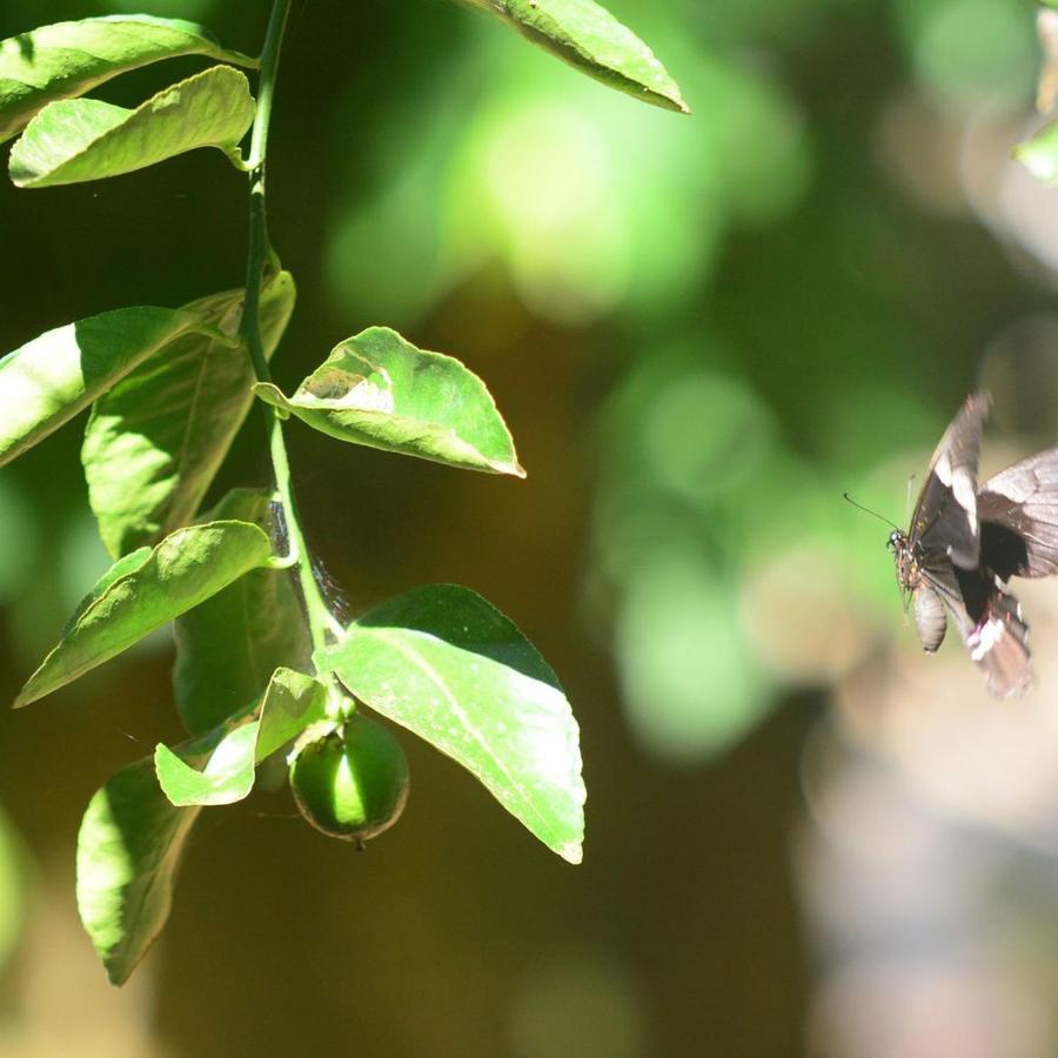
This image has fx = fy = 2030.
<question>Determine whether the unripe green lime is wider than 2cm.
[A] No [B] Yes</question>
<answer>[B]</answer>
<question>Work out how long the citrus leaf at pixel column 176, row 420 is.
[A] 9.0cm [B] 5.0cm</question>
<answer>[A]</answer>
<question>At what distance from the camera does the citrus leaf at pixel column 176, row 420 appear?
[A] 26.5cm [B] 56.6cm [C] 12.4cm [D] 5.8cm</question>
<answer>[B]</answer>
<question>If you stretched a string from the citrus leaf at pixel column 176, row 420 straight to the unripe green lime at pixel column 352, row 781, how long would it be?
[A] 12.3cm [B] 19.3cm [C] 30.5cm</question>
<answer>[A]</answer>
